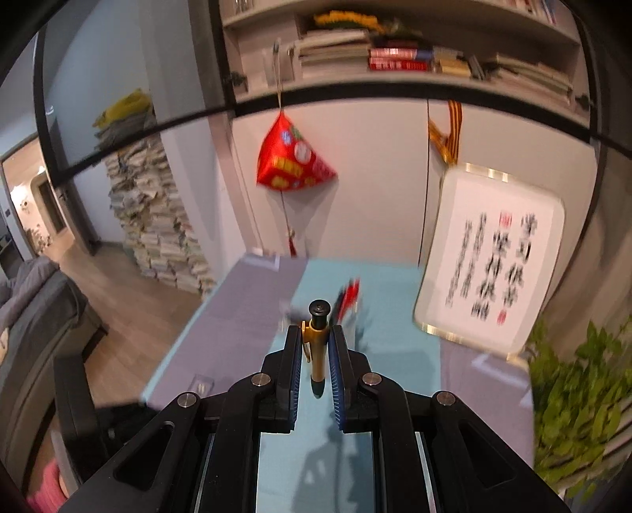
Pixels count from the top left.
(1) Tell me the distance between the camera and the yellow pen at pixel (x=316, y=347). In inches, please.
Solution: Around 4.9 inches.
(2) What is the true 3D distance from the yellow pen at pixel (x=316, y=347) to the spot at pixel (x=214, y=303)? In inches, please.
Solution: That's roughly 14.9 inches.
(3) What's the range from the camera to the spot at pixel (x=468, y=405)? In inches, please.
Solution: The camera is 9.1 inches from the spot at pixel (x=468, y=405).
(4) quick q: the spot at pixel (x=335, y=132) under 11 inches from the cam?
Solution: nope
